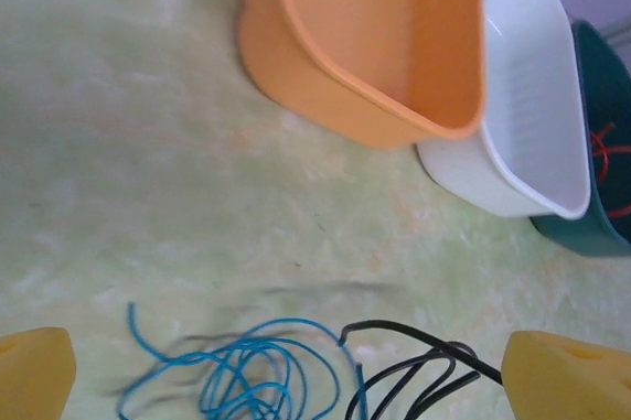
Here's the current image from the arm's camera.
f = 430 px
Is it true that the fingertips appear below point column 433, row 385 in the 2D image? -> nope
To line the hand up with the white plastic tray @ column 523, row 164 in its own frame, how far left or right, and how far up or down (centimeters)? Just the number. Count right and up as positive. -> [22.0, -10.5]
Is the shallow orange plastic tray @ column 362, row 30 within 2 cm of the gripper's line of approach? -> nope
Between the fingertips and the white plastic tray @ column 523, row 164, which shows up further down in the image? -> the fingertips
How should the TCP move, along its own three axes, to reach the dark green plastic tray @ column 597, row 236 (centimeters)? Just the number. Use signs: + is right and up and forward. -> [27.6, -15.2, 25.2]
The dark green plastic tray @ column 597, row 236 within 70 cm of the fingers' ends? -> yep
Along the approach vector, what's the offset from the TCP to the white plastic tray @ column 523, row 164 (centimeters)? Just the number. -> 30.1
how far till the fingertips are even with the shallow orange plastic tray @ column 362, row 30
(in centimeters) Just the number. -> 27.6
